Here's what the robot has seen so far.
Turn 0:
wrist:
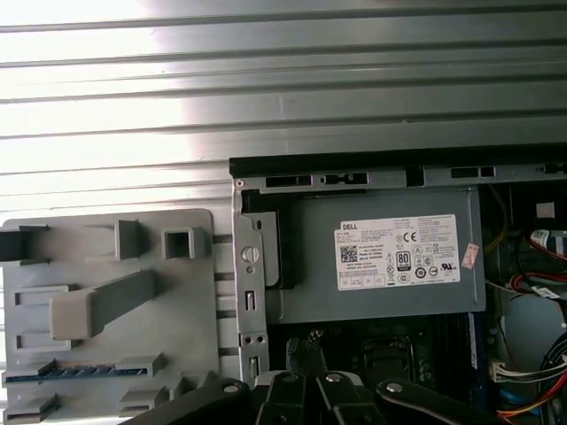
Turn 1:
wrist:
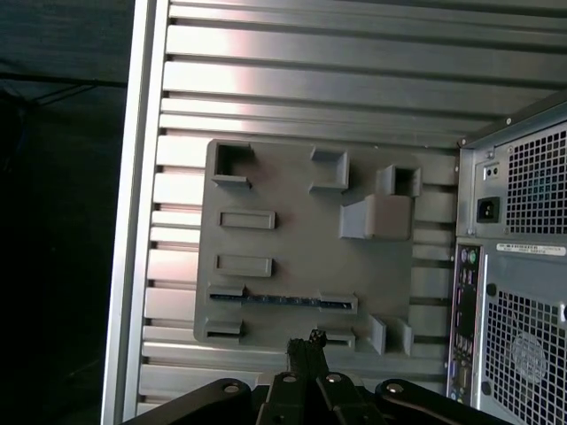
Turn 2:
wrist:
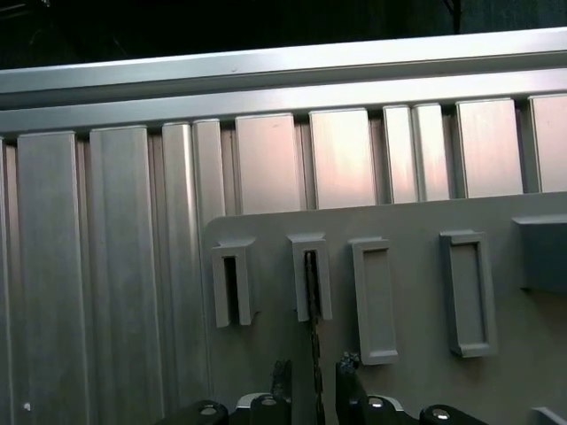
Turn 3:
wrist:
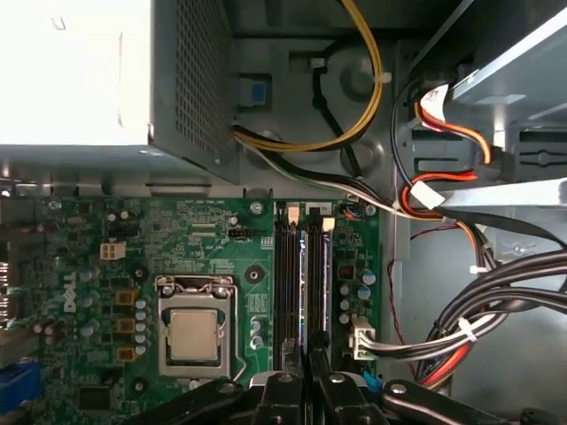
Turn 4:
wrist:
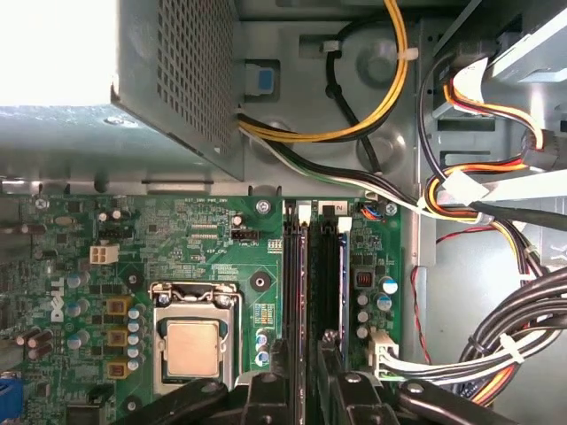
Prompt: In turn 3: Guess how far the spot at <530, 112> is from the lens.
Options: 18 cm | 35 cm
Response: 18 cm

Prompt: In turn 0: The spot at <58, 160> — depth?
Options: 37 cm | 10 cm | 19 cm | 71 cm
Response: 37 cm

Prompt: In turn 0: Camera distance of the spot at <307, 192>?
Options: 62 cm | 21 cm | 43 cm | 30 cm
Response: 21 cm

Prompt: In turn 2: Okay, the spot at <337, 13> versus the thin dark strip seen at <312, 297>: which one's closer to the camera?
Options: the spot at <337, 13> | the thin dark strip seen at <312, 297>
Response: the thin dark strip seen at <312, 297>

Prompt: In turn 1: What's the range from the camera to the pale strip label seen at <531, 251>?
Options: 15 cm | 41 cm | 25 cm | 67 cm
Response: 25 cm

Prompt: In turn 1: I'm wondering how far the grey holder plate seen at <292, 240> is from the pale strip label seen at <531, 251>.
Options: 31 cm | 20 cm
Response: 20 cm

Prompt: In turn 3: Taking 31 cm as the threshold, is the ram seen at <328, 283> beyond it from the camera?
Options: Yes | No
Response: No

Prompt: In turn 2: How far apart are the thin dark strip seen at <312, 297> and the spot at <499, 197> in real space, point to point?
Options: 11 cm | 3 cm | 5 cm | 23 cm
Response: 11 cm

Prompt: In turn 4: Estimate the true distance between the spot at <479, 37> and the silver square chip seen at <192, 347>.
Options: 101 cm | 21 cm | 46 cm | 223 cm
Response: 21 cm

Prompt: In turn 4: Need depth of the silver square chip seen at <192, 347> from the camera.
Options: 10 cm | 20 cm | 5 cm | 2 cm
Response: 20 cm

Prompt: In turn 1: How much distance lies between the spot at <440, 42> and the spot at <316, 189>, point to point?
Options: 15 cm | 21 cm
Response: 21 cm

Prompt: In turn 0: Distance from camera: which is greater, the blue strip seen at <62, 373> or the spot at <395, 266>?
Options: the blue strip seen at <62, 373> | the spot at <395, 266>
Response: the blue strip seen at <62, 373>

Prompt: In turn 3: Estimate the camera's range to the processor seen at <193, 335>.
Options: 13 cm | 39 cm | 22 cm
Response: 22 cm

